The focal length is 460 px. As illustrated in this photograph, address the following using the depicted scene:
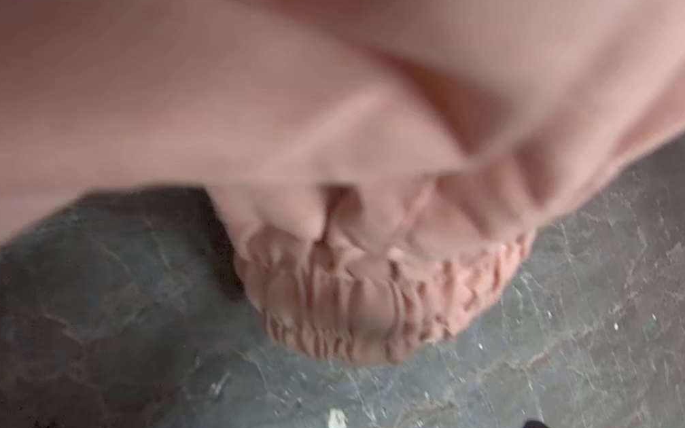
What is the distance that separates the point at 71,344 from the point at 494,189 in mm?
104

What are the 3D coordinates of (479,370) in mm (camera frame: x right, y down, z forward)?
(52, 57, 192)

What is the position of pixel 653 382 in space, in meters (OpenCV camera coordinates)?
(0.159, 0.081, 0.265)

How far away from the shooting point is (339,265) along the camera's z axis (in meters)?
0.099

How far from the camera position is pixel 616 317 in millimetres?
253

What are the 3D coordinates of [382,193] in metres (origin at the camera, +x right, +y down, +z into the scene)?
(0.007, -0.004, 0.084)

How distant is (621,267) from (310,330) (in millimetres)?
213

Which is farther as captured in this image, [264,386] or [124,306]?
[264,386]

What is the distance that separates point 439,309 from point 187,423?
74 millimetres

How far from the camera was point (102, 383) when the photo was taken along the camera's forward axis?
0.371 feet

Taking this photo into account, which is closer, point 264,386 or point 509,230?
point 509,230

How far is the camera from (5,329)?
0.102 metres

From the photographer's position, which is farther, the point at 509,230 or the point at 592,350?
the point at 592,350

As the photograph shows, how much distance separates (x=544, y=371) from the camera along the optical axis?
0.215m

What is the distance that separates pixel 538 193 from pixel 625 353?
0.730 ft

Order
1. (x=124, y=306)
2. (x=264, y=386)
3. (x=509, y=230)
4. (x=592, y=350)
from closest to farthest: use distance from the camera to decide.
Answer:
1. (x=509, y=230)
2. (x=124, y=306)
3. (x=264, y=386)
4. (x=592, y=350)

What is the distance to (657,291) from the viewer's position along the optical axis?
0.280m

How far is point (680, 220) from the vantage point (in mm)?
307

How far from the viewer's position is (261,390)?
13.8cm

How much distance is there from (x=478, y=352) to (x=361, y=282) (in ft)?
0.352

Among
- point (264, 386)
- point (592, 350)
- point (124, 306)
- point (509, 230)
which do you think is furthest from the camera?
point (592, 350)

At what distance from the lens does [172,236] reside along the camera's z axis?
0.417ft

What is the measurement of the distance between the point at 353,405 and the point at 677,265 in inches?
9.47
